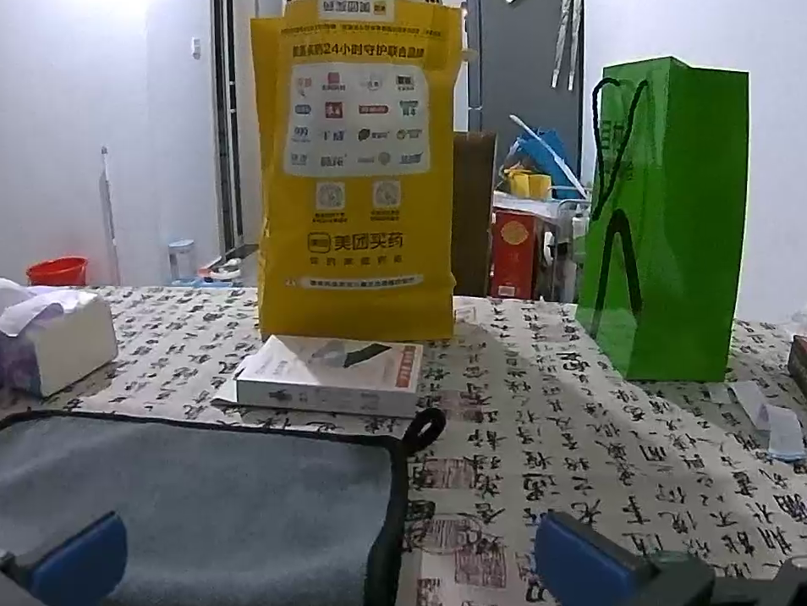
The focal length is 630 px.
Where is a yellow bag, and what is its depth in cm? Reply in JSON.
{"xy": [357, 76], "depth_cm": 45.4}
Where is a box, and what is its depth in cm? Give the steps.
Location: (315, 374)
Edge pixels: (242, 369), (418, 381)
Size in pixels = √((418 − 242)² + (381 − 369)²) = 176 px
Real size ≈ 13.2 cm
Distance from the camera = focal length × real size / size in pixels = 630 × 13.2 / 176 = 47.2 cm
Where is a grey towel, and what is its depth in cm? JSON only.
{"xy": [263, 539], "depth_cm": 29.4}
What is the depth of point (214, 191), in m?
3.512
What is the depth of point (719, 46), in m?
1.045
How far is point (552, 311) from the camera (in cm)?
65.8
